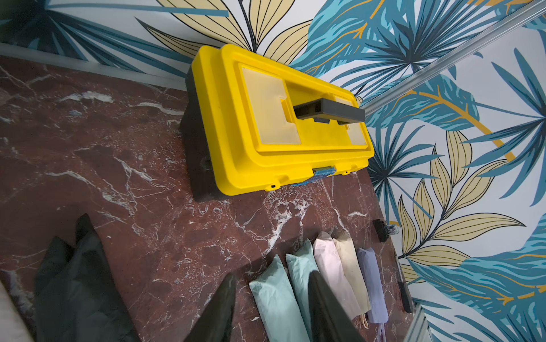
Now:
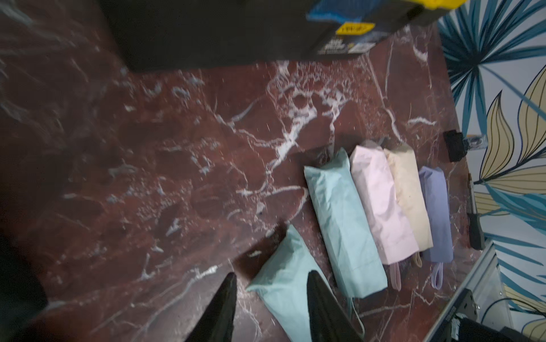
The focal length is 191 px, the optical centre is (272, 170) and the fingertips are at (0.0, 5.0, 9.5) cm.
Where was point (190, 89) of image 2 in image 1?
[222, 208]
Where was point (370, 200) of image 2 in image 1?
[327, 275]
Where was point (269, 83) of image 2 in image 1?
[264, 199]
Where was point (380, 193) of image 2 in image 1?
[333, 270]
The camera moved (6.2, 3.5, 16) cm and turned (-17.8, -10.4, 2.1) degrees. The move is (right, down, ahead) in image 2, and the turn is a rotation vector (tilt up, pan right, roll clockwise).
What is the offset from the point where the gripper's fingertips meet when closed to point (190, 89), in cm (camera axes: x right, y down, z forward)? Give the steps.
In image 1: (222, 208)
Lens distortion: small
With the camera's turn undone = (222, 208) rotated by (17.8, 10.4, -2.1) degrees = (259, 149)
Parallax in x = 259 - 190 = 69 px
Pixels from centre = 259 - 272 = -13 px
Depth = (focal length × move right - pixels from centre × move ahead) / parallax = (191 × 6.2 - (-13) × 16) / 69 = (1184.2 - (-208)) / 69 = 1392.2 / 69 = 20.2 cm
Right of the camera ≈ -8.7 cm
Down from the camera ≈ -7.9 cm
From the fingertips = (right, down, depth) - fingertips = (-8.7, -7.9, 20.2) - (0.0, 5.0, 9.5) = (-8.7, -12.9, 10.7) cm
Between the fingers? no
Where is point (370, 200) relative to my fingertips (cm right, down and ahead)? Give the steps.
In image 1: (327, 275)
Lens distortion: small
With the camera's turn undone = (327, 275) rotated by (17.8, 10.4, -2.1) degrees = (361, 209)
Parallax in x = 361 - 370 = -9 px, too small to triangulate
Depth by eye ≈ 27.3 cm
Right of the camera ≈ 14.0 cm
Down from the camera ≈ 4.0 cm
From the fingertips = (right, down, depth) - fingertips = (14.0, 4.0, 27.3) - (0.0, 5.0, 9.5) = (14.0, -1.0, 17.8) cm
Between the fingers? no
